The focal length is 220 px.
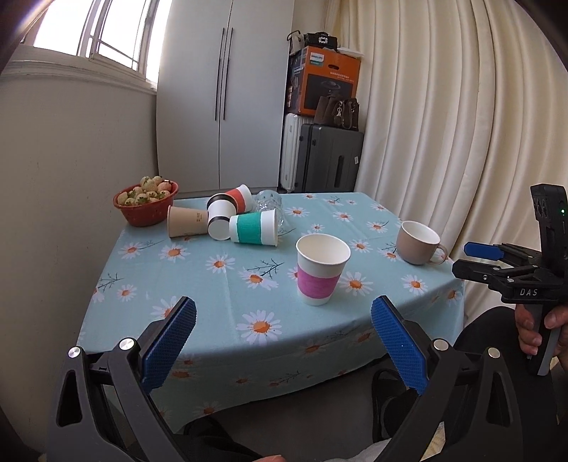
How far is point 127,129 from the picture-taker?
87.6 centimetres

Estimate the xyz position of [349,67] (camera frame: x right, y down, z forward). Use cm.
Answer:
(47.0, -124.8, 120.4)

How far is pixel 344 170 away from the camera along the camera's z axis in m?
1.414

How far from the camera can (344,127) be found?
4.186ft

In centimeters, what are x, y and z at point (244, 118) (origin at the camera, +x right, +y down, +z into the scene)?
(-31.7, -92.1, 150.5)

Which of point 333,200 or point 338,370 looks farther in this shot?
point 333,200

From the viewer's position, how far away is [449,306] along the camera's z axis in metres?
0.436

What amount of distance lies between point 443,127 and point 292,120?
1.091 m

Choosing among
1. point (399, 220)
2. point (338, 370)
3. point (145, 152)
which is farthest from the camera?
point (145, 152)

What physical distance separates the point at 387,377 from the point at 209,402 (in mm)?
546

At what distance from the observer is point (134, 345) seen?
0.203 feet

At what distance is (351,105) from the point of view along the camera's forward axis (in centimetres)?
124.7

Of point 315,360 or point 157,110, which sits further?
point 157,110

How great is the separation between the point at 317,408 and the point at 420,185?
1118mm

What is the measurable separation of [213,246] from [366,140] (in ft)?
4.238

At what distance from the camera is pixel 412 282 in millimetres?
383

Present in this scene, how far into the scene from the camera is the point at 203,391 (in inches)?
11.17

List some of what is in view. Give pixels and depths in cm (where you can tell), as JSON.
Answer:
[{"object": "black-rimmed white cup", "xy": [220, 220], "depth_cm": 42.7}, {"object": "clear glass", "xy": [272, 206]}, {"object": "green-banded cup", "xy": [253, 231], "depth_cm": 42.1}, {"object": "daisy tablecloth", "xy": [220, 284], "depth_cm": 34.7}, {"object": "tan paper cup", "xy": [187, 220], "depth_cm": 42.8}, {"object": "pink-banded paper cup", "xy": [321, 272], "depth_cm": 28.2}]
